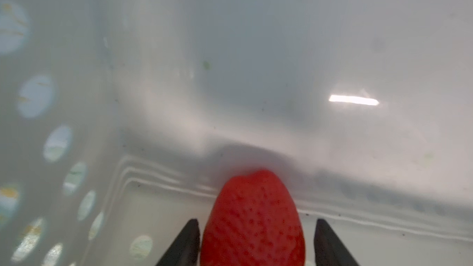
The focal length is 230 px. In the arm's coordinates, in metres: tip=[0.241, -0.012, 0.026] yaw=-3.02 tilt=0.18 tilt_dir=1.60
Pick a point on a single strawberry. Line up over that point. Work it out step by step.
Single strawberry: at (254, 239)
Spot straight below the gripper: (251, 232)
Error right in the image ≈ 0.001 m
Error up in the image ≈ 0.013 m (measured in the arm's xy plane; from this camera angle, the point appears below the landing spot)
Image right, in the arm's axes = (cos(yaw), sin(yaw)) = (cos(-3.02), sin(-3.02)) = (-0.993, -0.121)
Image up, in the arm's axes = (-sin(yaw), cos(yaw)) = (0.121, -0.993)
Move = error right × image right + error up × image up = 0.001 × (-0.993, -0.121) + 0.013 × (0.121, -0.993) = (0.001, -0.013) m
New position = tip + move = (0.241, -0.012) + (0.001, -0.013) = (0.242, -0.025) m
Length of the move = √(0.001² + (-0.013)²) = 0.013 m
Lined up already (within 0.02 m)? 0.013 < 0.02, so yes
